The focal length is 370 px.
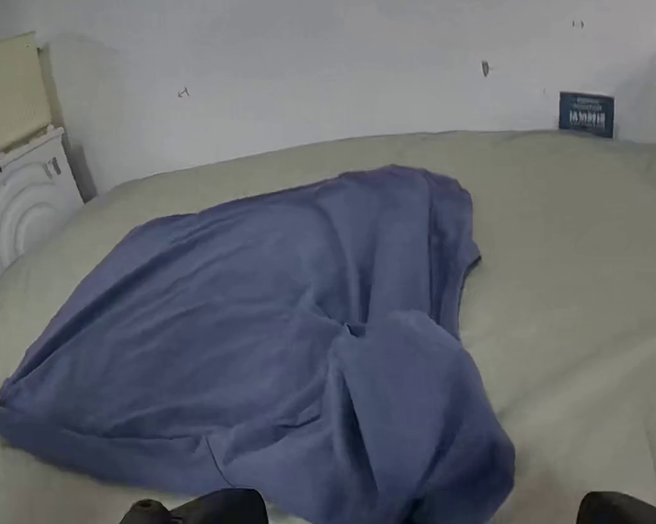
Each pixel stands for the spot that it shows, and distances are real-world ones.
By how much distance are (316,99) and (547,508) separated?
114.9 centimetres

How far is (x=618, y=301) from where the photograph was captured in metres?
0.253

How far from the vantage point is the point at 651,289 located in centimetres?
25.1

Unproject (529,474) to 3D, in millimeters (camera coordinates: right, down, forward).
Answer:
(112, 122, 161)

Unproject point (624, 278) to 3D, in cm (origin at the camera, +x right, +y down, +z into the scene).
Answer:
(28.5, 0.5, 27.4)

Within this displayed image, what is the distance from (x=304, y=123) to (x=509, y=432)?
1.106 m

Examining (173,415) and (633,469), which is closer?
(633,469)

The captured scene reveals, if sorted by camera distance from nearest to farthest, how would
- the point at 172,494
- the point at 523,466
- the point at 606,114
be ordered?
the point at 523,466
the point at 172,494
the point at 606,114

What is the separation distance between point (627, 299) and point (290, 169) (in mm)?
718

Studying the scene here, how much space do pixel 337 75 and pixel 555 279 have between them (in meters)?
0.949

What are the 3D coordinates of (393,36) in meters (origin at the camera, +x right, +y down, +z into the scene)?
(0.143, -0.651, 0.928)

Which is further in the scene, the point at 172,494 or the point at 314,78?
the point at 314,78

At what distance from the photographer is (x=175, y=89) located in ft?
3.855

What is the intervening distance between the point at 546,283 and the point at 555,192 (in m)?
0.245

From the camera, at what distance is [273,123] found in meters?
1.157

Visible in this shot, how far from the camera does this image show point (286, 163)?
0.912 metres

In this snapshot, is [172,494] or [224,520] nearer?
[224,520]

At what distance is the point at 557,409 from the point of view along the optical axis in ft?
0.624

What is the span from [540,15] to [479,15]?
172 millimetres

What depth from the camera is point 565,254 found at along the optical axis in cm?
32.8

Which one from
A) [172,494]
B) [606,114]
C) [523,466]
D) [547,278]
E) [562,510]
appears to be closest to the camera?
[562,510]

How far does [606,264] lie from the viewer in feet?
0.976

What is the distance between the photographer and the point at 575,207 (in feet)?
1.357
